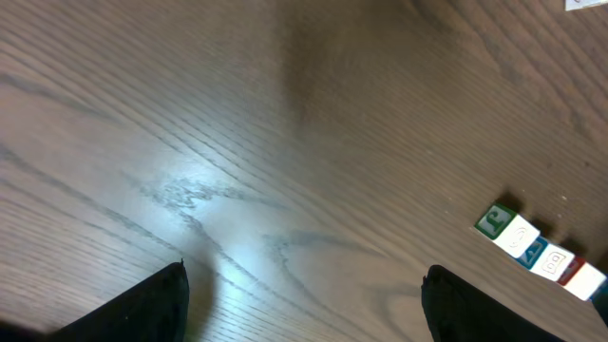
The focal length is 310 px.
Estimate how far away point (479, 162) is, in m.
0.267
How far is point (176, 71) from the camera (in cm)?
22.3
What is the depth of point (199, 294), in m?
0.271
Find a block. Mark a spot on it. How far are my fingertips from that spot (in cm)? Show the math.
Where the fingertips would meet: pixel (303, 280), depth ≈ 9.5 cm
Block: pixel (503, 226), depth ≈ 25.5 cm
Forward = object depth - fingertip depth = 25.5 - 9.5 = 16.0 cm
Right of the fingertips ≈ 16.6 cm
Down from the fingertips ≈ 1.2 cm
Total distance = sqrt(forward^2 + right^2 + down^2) = sqrt(16.0^2 + 16.6^2 + 1.2^2) = 23.1 cm
